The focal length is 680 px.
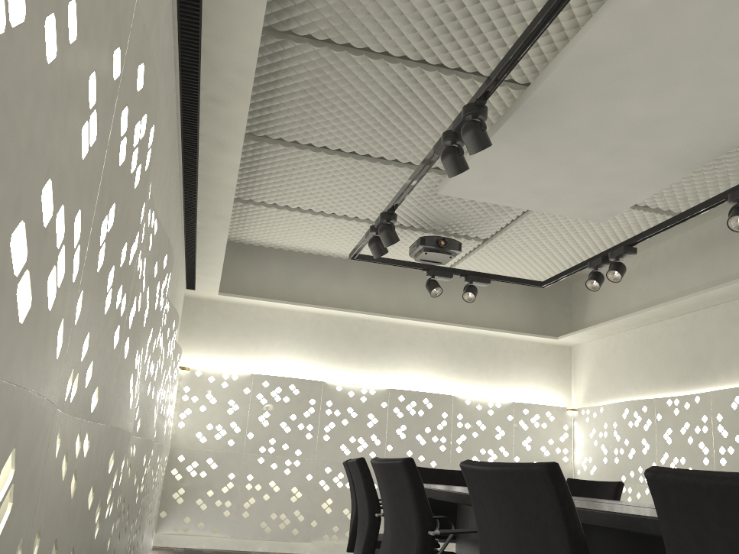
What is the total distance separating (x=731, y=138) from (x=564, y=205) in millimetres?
948

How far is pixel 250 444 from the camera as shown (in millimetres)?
5539

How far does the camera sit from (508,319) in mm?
6554

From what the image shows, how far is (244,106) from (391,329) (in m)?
3.85

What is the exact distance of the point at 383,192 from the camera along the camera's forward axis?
452 cm

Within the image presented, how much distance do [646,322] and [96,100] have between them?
525cm

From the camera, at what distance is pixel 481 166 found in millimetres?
3261

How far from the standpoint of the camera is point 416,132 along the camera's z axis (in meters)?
3.69

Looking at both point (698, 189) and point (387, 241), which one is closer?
point (387, 241)

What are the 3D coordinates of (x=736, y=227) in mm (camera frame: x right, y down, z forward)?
(1670, -226, 3092)

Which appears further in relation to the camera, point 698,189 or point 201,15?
point 698,189

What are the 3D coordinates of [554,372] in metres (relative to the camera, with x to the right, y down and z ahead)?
(1.78, 0.92, 6.53)

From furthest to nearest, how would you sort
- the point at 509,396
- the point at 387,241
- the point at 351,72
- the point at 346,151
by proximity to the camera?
the point at 509,396 > the point at 346,151 > the point at 387,241 > the point at 351,72

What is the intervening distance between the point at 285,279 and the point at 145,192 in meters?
4.62

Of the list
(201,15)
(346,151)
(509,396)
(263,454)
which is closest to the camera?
(201,15)

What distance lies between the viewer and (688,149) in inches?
116

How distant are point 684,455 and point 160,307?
158 inches

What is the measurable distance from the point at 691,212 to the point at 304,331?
11.5 ft

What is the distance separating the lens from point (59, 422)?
3.37 ft

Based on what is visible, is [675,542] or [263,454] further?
[263,454]

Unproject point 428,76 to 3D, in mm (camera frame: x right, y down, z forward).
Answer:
(274, -937, 3167)

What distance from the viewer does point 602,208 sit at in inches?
144

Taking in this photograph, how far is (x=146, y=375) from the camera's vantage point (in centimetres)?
242
